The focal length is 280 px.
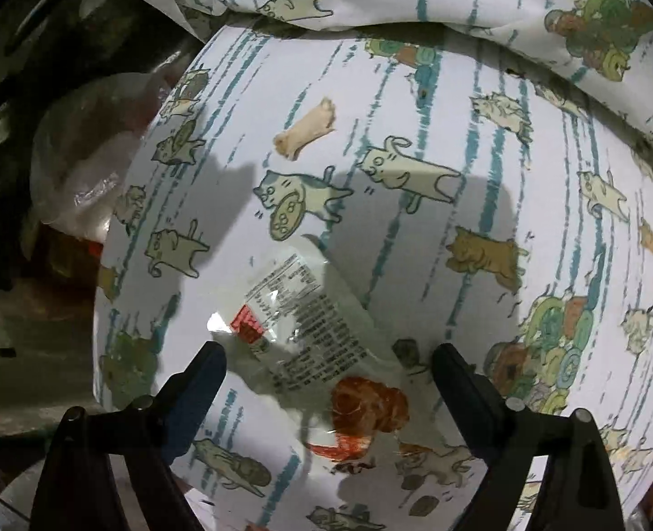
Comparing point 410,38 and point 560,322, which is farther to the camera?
point 410,38

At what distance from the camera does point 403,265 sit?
0.127 metres

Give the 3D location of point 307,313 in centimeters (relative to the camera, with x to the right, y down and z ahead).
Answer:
(-0.9, 2.3, 13.2)

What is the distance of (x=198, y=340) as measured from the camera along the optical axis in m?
0.140

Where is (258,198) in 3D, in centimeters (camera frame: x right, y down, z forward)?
(-3.8, -3.7, 14.8)

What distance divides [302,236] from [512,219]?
110 mm

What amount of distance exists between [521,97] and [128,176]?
0.295 meters

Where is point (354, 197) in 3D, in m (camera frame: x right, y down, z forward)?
(0.014, -0.034, 0.137)

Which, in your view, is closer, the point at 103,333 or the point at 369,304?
the point at 369,304

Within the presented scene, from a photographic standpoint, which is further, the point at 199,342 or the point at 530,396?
the point at 199,342

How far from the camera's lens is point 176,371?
14.0 cm

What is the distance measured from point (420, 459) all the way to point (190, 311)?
0.486 feet

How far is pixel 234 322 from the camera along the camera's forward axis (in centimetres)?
13.8

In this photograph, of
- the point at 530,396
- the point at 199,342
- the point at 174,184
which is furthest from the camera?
the point at 174,184

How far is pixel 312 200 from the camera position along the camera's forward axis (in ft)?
0.463

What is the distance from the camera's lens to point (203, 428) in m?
0.132

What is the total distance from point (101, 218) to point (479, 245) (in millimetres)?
389

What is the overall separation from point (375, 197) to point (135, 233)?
0.537ft

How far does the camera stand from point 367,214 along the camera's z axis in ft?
0.440

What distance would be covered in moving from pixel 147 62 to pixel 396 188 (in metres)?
0.367

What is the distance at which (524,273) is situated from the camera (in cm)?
11.3

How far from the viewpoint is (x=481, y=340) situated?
114 mm

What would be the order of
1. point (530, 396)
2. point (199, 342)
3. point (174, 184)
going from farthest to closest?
point (174, 184) > point (199, 342) > point (530, 396)
